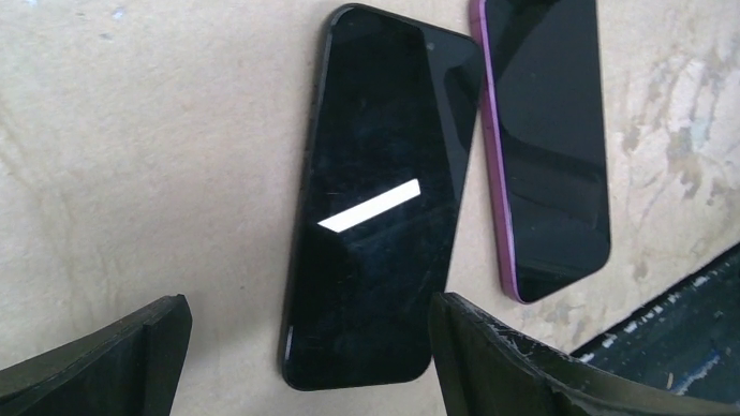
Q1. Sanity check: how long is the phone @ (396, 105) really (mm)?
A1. Looks like 147 millimeters.

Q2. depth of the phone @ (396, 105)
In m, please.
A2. I'd say 0.176 meters.

